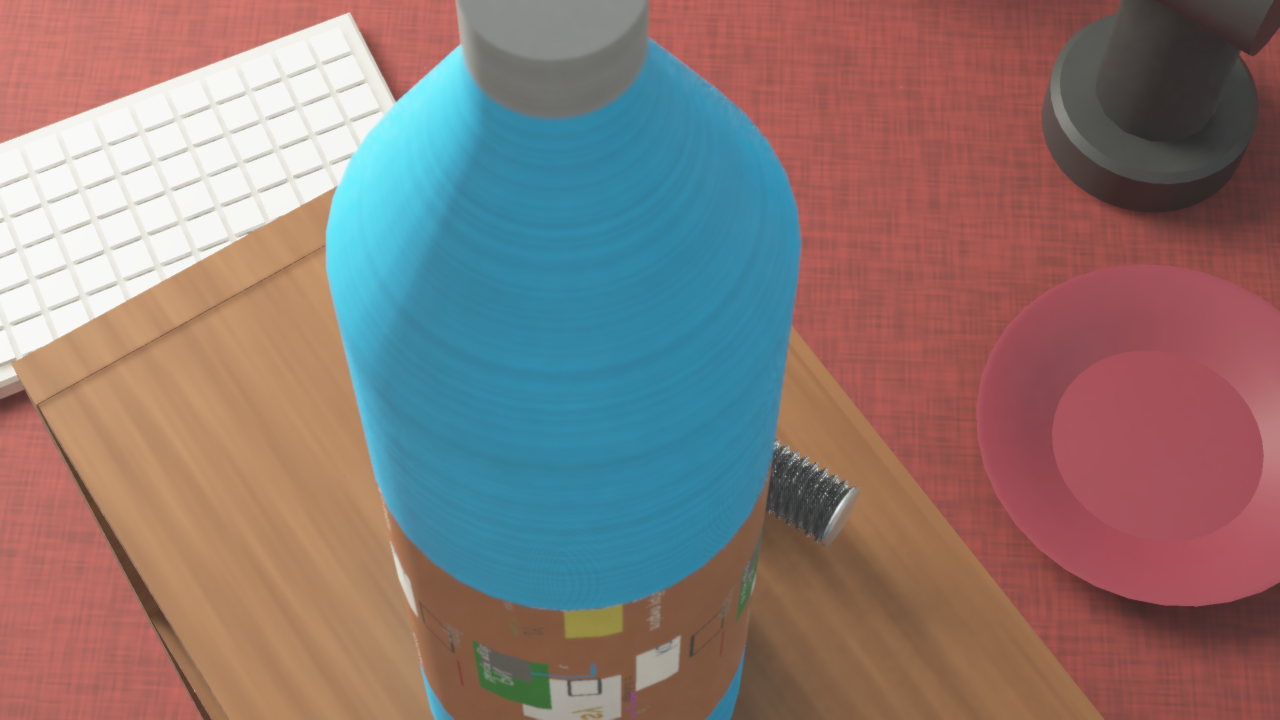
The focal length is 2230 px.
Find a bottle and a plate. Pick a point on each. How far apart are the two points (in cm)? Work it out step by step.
Bottle: at (569, 363), depth ≈ 38.2 cm
Plate: at (1142, 432), depth ≈ 105.3 cm
Offset in the image plane ≈ 25.2 cm
Depth offset = 105.3 − 38.2 = 67.1 cm
Straight-line distance = √(offset in the image plane² + depth offset²) = √(25.2² + 67.1²) = 71.7 cm
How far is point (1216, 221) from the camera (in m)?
1.111
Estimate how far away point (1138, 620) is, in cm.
101.4
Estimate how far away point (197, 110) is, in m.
1.118
